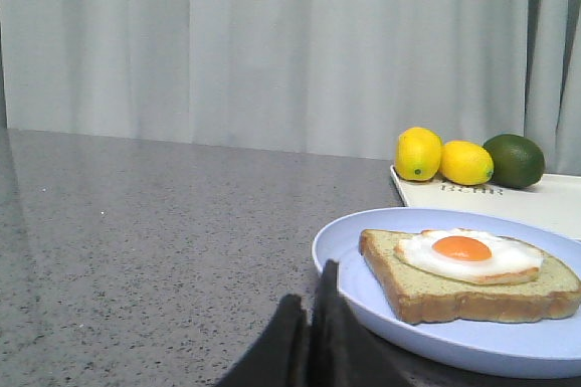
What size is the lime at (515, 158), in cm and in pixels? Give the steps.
Actual span ≈ 7.2 cm
Edge pixels: (509, 134), (522, 187)
Apparent span = sqrt((522 - 509)^2 + (187 - 134)^2) = 55 px
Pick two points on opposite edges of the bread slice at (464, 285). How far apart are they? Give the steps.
Actual span ≈ 13.6 cm
Edge pixels: (374, 273), (580, 302)
Apparent span = sqrt((580 - 374)^2 + (302 - 273)^2) = 208 px
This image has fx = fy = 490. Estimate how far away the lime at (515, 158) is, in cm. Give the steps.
Distance = focal length * actual span / apparent span = 490 * 7.2 / 55 = 64.1 cm
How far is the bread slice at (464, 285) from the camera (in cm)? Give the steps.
Distance = focal length * actual span / apparent span = 490 * 13.6 / 208 = 32.0 cm
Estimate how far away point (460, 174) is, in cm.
63.8
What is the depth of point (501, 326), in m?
0.32
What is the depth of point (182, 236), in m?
0.43
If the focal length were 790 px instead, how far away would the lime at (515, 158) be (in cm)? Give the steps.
Distance = focal length * actual span / apparent span = 790 * 7.2 / 55 = 103.4 cm
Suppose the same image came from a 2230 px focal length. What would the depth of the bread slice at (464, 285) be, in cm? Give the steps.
Distance = focal length * actual span / apparent span = 2230 * 13.6 / 208 = 145.8 cm
